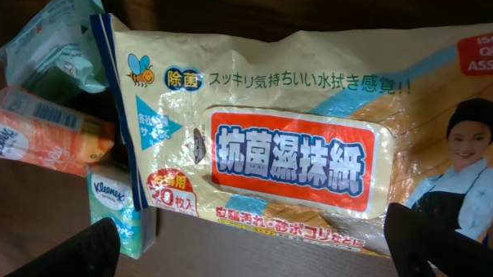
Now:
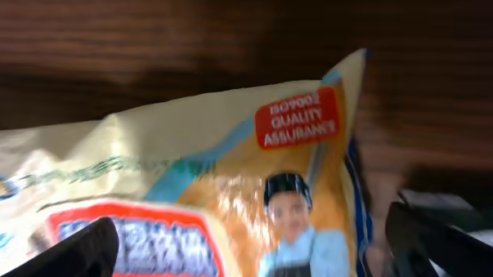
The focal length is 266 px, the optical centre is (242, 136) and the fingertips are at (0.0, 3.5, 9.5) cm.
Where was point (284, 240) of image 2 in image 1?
[452, 168]
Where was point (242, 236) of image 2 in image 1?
[408, 156]
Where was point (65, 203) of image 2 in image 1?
[232, 106]
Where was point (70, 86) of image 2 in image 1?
[240, 8]
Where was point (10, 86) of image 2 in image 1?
[184, 2]
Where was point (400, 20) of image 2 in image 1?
out of view
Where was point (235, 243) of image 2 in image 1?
[398, 162]
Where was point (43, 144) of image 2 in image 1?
[234, 48]
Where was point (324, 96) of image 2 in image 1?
out of view
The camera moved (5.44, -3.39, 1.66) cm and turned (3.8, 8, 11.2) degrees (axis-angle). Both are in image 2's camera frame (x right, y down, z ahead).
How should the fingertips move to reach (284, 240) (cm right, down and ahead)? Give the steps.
In image 1: (452, 168)
Lens distortion: small
With the camera's turn undone = (452, 168) rotated by (-3.8, -8, -11.2) degrees = (402, 148)
Parallax in x = 402 - 284 = 118 px
Pixels from centre = 402 - 242 = 160 px
Depth = (focal length * move right - pixels from centre * move ahead) / parallax = (266 * 5.44 - 160 * 1.66) / 118 = (1447.04 - 265.6) / 118 = 1181.44 / 118 = 10.0 cm
Right of the camera = (x - centre x) * depth / focal length = (284 - 242) * 10.0 / 266 = 1.6 cm
Down from the camera = (y - centre y) * depth / focal length = (240 - 136) * 10.0 / 266 = 3.9 cm
From the fingertips = (right, down, depth) - fingertips = (1.6, 3.9, 10.0) - (0.0, 3.5, 9.5) = (1.6, 0.4, 0.5) cm
Between the fingers? yes
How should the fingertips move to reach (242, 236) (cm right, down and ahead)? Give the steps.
In image 1: (408, 156)
Lens distortion: small
With the camera's turn undone = (408, 156) rotated by (-3.8, -8, -11.2) degrees = (363, 145)
Parallax in x = 363 - 242 = 121 px
Pixels from centre = 363 - 242 = 121 px
Depth = (focal length * move right - pixels from centre * move ahead) / parallax = (266 * 5.44 - 121 * 1.66) / 121 = (1447.04 - 200.86) / 121 = 1246.18 / 121 = 10.3 cm
Right of the camera = (x - centre x) * depth / focal length = (242 - 242) * 10.3 / 266 = 0.0 cm
Down from the camera = (y - centre y) * depth / focal length = (236 - 136) * 10.3 / 266 = 3.9 cm
From the fingertips = (right, down, depth) - fingertips = (0.0, 3.9, 10.3) - (0.0, 3.5, 9.5) = (0.0, 0.4, 0.8) cm
Between the fingers? maybe
